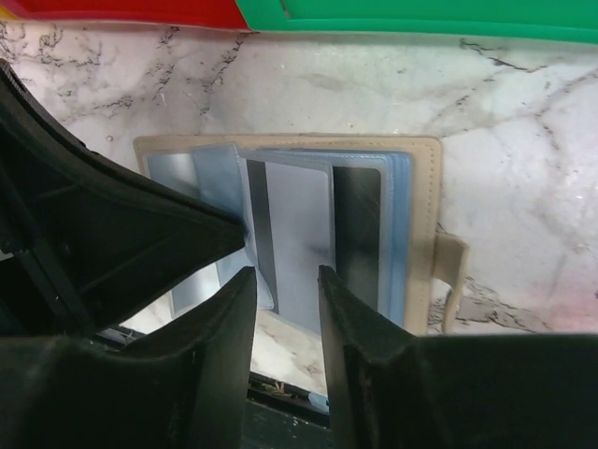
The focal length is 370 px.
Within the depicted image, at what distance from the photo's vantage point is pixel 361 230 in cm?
16.3

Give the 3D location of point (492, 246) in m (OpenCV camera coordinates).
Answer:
(0.080, 0.008, 0.153)

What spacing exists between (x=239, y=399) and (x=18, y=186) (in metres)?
0.10

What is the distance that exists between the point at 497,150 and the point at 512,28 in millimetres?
51

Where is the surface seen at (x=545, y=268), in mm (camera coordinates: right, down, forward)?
(99, 17, 148)

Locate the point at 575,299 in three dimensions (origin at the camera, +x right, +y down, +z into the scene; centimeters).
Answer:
(11.2, 3.0, 14.8)

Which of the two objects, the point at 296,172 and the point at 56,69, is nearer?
the point at 296,172

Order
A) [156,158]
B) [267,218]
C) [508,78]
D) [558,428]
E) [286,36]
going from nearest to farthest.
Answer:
[558,428] < [508,78] < [286,36] < [267,218] < [156,158]

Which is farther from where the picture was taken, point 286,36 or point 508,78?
point 286,36

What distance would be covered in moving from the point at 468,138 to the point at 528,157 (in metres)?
0.02

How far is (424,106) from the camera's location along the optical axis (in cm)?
14.3

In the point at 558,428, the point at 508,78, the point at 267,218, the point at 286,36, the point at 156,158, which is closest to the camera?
the point at 558,428

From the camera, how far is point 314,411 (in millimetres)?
254

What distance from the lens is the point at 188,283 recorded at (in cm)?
23.6

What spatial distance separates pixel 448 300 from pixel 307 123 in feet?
0.34

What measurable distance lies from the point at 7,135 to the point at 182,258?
8.4cm

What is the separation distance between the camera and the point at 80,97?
212 millimetres

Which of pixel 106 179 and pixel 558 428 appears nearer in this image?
pixel 558 428

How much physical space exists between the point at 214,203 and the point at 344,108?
0.281 ft

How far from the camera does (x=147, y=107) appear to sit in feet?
0.64

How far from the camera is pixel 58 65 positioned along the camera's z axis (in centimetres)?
21.0

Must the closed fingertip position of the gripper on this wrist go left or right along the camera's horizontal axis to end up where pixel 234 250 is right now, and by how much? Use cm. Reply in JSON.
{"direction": "left", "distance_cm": 2.9}

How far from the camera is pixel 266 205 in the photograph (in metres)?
0.18

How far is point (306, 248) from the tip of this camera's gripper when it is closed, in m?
0.03

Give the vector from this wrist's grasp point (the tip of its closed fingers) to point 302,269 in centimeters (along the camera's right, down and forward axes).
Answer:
(0.6, 0.2, 3.5)

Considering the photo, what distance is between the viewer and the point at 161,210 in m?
0.16

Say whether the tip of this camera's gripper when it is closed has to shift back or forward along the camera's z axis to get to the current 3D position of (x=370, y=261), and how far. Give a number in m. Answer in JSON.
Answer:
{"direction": "forward", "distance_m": 0.018}
